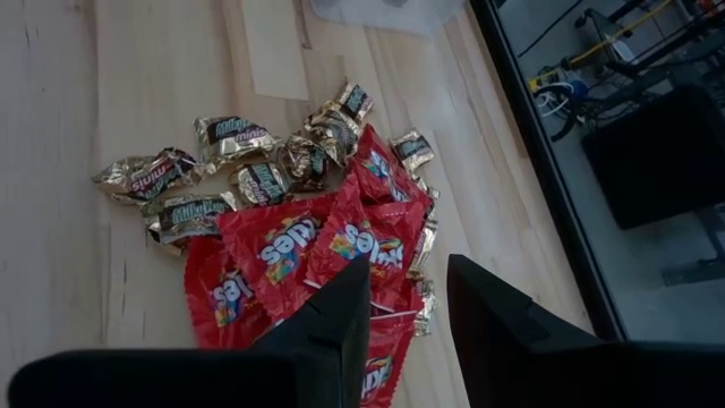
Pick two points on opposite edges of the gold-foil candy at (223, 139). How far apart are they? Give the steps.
Actual size ≈ 4.1 cm
Endpoints: (199, 147), (263, 127)
Size in the image = √((263 − 199)² + (147 − 127)²) = 67 px
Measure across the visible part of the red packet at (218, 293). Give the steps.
Actual size ≈ 3.0 cm
Endpoints: (190, 311), (241, 279)
Size in the image = √((241 − 190)² + (311 − 279)²) = 60 px
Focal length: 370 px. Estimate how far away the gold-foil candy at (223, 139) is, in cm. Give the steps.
Depth = focal length × actual size / size in the image = 370 × 4.1 / 67 = 22.6 cm
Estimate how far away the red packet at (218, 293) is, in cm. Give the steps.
Depth = focal length × actual size / size in the image = 370 × 3.0 / 60 = 18.5 cm
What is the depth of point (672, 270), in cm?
223.1
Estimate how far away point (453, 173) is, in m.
0.34
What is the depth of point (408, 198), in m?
0.26
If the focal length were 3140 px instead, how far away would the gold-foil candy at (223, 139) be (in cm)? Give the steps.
Depth = focal length × actual size / size in the image = 3140 × 4.1 / 67 = 192.1 cm
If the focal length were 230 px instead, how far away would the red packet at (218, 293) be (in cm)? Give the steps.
Depth = focal length × actual size / size in the image = 230 × 3.0 / 60 = 11.5 cm
